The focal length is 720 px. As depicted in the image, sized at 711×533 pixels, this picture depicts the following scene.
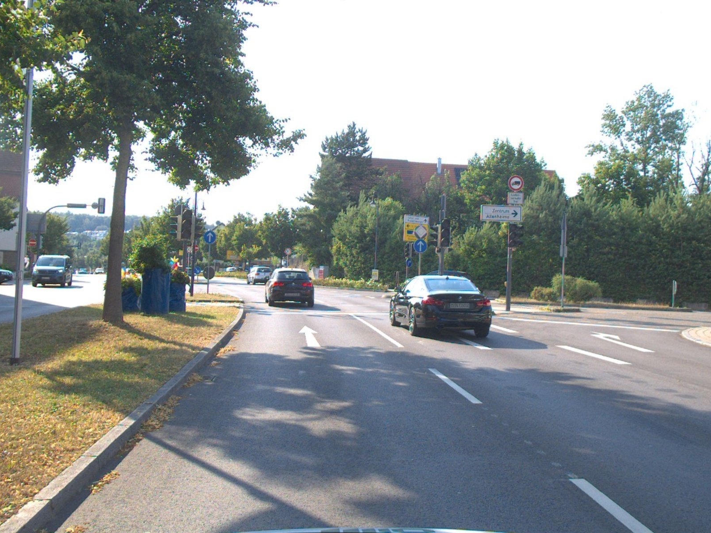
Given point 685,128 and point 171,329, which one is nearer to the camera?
point 171,329

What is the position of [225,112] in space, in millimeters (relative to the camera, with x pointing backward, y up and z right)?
(-14269, 2935, -2588)

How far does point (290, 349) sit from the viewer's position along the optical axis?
1351cm

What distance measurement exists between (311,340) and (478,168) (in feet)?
182

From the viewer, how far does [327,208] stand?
69392mm

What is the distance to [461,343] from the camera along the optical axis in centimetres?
1524

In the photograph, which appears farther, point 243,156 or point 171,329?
point 243,156

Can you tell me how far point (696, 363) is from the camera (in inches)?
504

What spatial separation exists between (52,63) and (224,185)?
36.9 ft

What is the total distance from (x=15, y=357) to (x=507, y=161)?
199 feet

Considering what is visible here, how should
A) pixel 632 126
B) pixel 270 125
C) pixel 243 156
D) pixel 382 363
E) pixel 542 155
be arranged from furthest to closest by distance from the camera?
pixel 542 155 → pixel 632 126 → pixel 243 156 → pixel 270 125 → pixel 382 363

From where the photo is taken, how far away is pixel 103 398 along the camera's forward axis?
744 centimetres

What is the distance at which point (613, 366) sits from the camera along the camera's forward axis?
12.0 metres

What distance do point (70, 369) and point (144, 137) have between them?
32.9ft

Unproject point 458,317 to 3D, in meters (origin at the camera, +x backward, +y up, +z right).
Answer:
(-15.78, -1.07, 2.26)

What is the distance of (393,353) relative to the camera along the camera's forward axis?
42.9ft

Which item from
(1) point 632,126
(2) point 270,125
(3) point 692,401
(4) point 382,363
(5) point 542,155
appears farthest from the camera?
(5) point 542,155

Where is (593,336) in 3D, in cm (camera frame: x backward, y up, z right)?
(-1759, -163, 579)

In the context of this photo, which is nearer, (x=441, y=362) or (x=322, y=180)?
(x=441, y=362)

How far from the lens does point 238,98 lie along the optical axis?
14.5 metres

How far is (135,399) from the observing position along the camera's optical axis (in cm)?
743

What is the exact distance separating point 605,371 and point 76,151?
1246cm

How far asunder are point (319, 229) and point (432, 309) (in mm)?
53415
